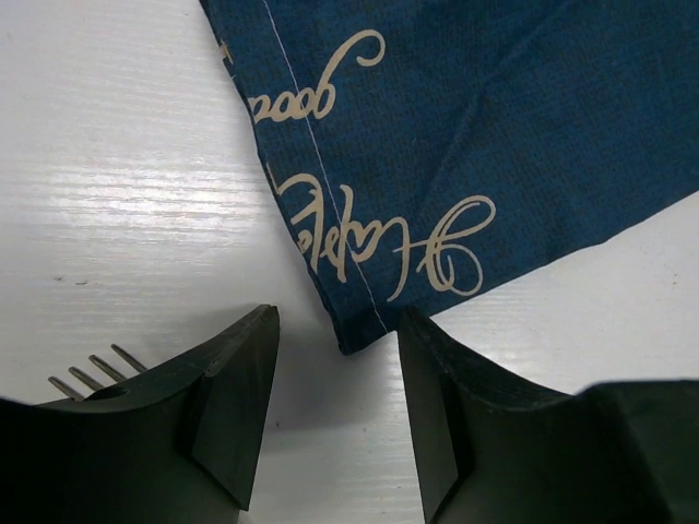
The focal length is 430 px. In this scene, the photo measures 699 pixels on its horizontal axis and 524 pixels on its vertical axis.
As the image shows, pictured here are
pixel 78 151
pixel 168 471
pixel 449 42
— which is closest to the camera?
pixel 168 471

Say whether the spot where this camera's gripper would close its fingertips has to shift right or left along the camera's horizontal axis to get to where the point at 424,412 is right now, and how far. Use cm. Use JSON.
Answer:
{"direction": "right", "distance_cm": 2.2}

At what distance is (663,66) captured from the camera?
176 mm

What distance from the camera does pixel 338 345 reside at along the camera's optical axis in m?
0.155

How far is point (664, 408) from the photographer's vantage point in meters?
0.033

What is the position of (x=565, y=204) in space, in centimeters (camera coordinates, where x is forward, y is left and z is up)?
(17.0, -8.5, 2.5)

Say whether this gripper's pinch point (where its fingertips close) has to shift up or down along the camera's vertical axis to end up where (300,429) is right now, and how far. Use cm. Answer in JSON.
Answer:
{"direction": "down", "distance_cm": 4.2}

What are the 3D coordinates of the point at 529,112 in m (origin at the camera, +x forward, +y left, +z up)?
(0.164, -0.068, 0.060)

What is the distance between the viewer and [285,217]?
14.6cm

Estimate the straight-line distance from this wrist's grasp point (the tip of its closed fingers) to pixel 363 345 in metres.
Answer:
0.016

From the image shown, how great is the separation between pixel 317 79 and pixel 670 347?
186mm

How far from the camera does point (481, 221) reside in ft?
0.533

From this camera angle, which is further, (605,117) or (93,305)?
(605,117)

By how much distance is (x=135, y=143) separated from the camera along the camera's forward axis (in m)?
0.139

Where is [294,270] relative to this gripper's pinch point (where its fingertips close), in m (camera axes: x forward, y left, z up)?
(0.001, 0.015, 0.016)

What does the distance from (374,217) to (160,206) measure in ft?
0.239

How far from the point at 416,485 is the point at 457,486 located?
0.353 ft

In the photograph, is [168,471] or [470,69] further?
[470,69]

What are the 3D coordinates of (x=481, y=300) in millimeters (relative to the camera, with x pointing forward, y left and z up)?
(167, -50, -13)

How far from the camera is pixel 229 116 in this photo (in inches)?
5.70

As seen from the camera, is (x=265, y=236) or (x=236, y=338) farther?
(x=265, y=236)

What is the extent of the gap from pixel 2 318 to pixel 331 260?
0.106 m

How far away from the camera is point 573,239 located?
172 mm

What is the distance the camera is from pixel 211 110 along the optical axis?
0.144 metres

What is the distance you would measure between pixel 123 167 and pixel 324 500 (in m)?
0.136

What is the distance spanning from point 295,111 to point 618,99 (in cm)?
13.2

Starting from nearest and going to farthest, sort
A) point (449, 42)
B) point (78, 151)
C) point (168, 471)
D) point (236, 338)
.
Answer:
point (168, 471), point (236, 338), point (78, 151), point (449, 42)
